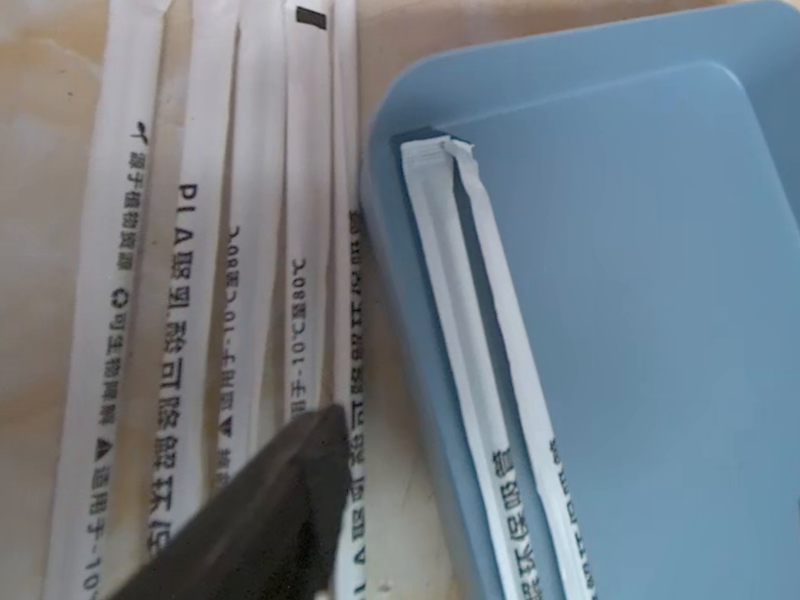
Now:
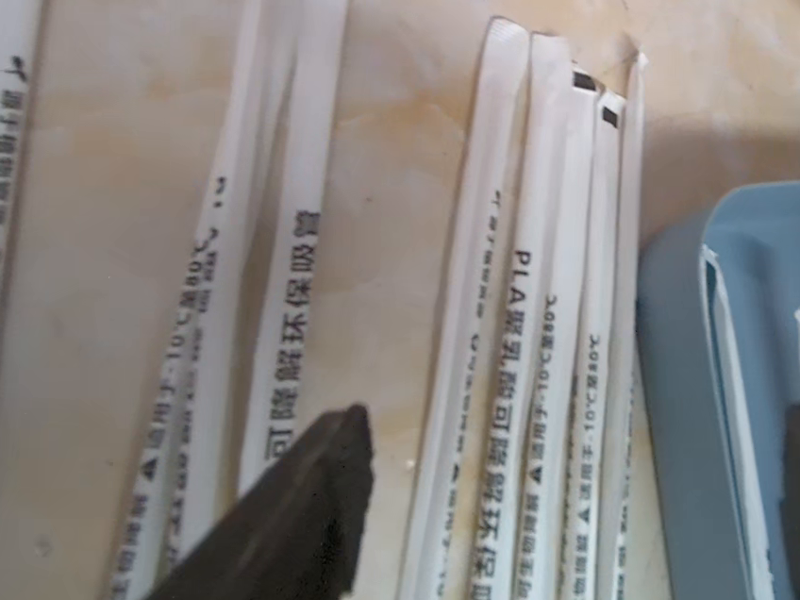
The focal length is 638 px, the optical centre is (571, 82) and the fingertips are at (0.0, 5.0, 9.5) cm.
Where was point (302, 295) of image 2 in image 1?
out of view
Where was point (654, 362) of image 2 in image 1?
[383, 274]
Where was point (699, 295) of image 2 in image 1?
[401, 184]
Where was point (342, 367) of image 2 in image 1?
out of view
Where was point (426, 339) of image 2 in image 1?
[60, 307]
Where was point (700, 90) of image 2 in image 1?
out of view
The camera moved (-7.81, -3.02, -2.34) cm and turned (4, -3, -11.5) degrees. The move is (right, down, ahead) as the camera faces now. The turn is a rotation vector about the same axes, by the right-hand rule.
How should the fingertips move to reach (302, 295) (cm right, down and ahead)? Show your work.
In image 1: out of view, so can't triangulate
Depth ≈ 15.6 cm
Right of the camera ≈ -6.6 cm
Down from the camera ≈ 4.9 cm
Offset = (right, down, depth) - fingertips = (-6.6, 4.9, 15.6) - (0.0, 5.0, 9.5) = (-6.6, -0.1, 6.1) cm
Between the fingers? no
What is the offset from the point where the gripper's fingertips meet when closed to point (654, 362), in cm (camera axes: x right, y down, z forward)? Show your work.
In image 1: (383, 274)
Lens distortion: small
With the camera's turn undone = (383, 274) rotated by (-4, 3, 11.5) degrees = (376, 281)
Shift in x = 376 - 654 = -278 px
Pixels from centre = 376 - 571 = -195 px
Depth = (focal length × move right - pixels from centre × move ahead) / shift = (638 × (-7.81) - (-195) × (-2.34)) / (-278) = (-4982.78 - 456.3) / (-278) = -5439.08 / (-278) = 19.6 cm
Right of the camera ≈ 2.5 cm
Down from the camera ≈ 8.1 cm
Offset = (right, down, depth) - fingertips = (2.5, 8.1, 19.6) - (0.0, 5.0, 9.5) = (2.5, 3.1, 10.1) cm
Between the fingers? no
